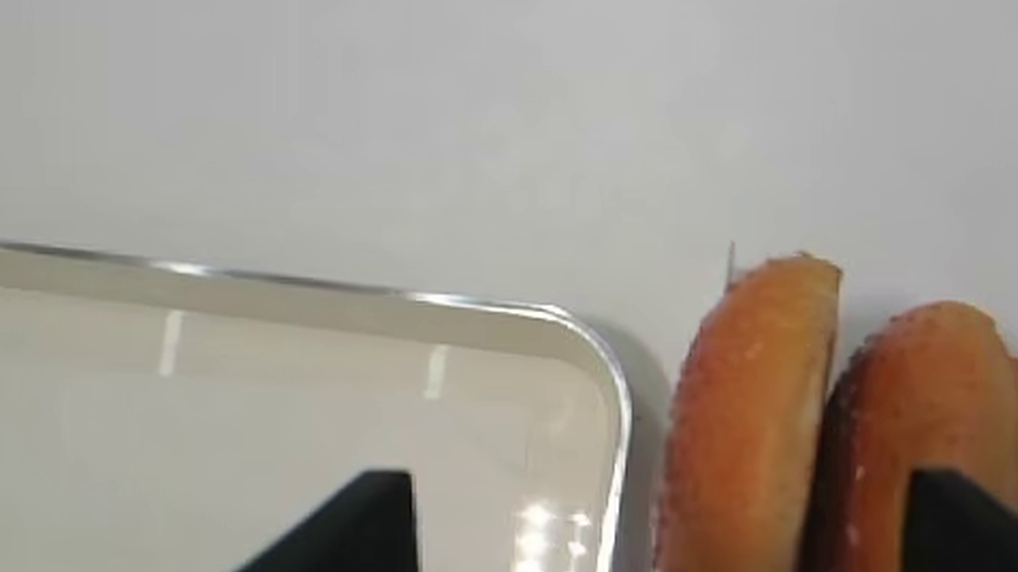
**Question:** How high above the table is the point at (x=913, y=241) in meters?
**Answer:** 0.000

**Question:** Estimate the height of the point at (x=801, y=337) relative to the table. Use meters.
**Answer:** 0.104

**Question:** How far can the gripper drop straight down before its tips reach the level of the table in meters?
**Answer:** 0.159

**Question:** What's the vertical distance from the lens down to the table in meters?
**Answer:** 0.283

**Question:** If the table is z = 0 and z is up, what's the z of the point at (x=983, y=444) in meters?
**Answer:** 0.093

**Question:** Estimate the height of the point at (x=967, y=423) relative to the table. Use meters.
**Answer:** 0.092

